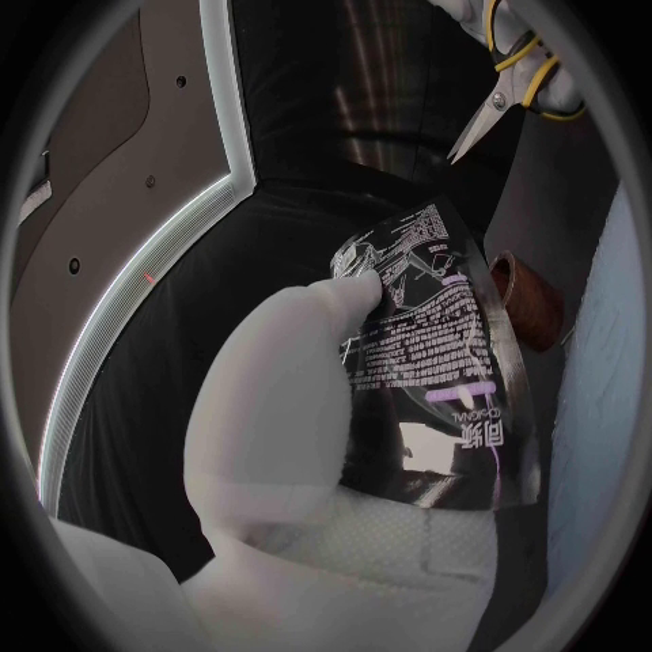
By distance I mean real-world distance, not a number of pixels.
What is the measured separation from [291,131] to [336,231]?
0.616 m

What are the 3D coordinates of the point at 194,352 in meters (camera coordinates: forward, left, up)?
(0.657, 0.560, -0.089)

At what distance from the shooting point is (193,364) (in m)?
0.630

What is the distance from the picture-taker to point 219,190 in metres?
1.031

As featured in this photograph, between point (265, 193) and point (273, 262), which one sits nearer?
point (273, 262)

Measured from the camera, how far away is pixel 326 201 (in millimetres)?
1088

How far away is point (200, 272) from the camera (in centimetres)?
88.5

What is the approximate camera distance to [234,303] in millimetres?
767

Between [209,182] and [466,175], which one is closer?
[466,175]

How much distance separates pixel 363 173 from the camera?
3.028 ft

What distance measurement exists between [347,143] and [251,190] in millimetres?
825

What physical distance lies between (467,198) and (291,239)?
0.967 metres

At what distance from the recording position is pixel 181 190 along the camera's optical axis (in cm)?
81.5

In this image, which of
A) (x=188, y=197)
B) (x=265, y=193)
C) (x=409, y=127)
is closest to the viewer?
(x=409, y=127)

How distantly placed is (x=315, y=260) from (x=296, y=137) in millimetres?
697

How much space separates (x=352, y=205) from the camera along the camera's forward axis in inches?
41.00

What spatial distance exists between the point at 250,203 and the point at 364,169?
0.842 metres

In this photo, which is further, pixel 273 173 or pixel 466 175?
pixel 273 173

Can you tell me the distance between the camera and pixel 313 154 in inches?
37.74

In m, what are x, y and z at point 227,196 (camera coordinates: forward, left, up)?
(1.099, 0.727, 0.751)

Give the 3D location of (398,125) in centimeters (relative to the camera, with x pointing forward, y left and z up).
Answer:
(66.1, -34.3, 78.0)

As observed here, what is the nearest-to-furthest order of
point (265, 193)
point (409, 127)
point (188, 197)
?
point (409, 127) < point (188, 197) < point (265, 193)

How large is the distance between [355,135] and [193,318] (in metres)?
1.112
